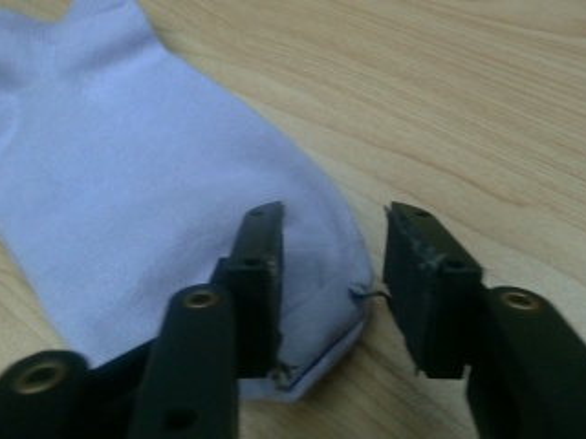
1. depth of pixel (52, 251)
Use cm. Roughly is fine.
roughly 11 centimeters
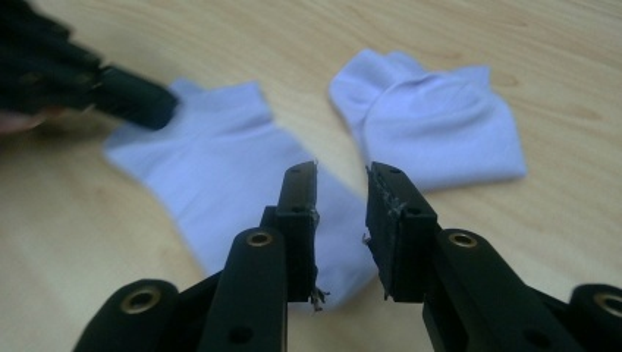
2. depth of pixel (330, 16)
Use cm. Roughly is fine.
roughly 25 centimeters
